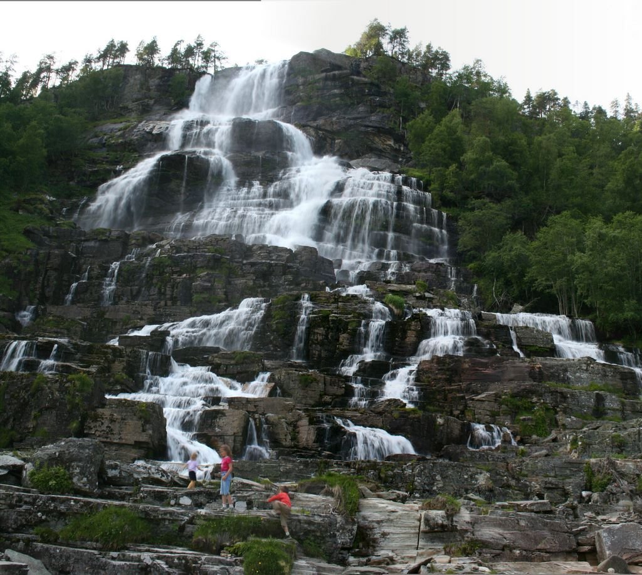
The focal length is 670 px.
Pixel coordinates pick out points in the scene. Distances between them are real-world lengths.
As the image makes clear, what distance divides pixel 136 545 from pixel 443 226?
4539 cm

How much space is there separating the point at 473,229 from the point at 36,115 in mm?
40388

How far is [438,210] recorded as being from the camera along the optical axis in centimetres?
5469

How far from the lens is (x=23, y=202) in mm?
52594

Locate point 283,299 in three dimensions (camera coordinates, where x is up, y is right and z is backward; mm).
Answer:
(-640, -2039, -35938)

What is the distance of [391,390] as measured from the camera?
28156 millimetres

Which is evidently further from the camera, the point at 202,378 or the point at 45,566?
the point at 202,378

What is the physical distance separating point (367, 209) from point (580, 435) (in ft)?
105

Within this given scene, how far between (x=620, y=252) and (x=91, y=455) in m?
35.1

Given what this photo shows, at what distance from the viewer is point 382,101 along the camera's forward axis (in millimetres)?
77438

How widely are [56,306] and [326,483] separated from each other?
30319 millimetres

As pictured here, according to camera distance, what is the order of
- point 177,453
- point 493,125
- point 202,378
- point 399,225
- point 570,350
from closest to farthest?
point 177,453
point 202,378
point 570,350
point 399,225
point 493,125

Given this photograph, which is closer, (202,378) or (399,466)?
(399,466)

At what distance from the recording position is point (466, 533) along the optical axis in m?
12.8

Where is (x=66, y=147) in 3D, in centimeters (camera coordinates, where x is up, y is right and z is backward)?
(1319, -2399, -6309)

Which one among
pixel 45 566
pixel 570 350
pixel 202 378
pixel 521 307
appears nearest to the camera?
pixel 45 566

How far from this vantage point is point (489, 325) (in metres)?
33.8

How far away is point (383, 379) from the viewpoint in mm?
29562

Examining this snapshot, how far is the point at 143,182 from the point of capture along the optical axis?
5706cm

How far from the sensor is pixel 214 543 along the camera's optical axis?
1122 centimetres

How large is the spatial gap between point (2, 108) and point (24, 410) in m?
45.1

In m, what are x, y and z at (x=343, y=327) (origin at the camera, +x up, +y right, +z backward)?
(-2.00, 1.11, -33.28)

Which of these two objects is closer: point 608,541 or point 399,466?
point 608,541
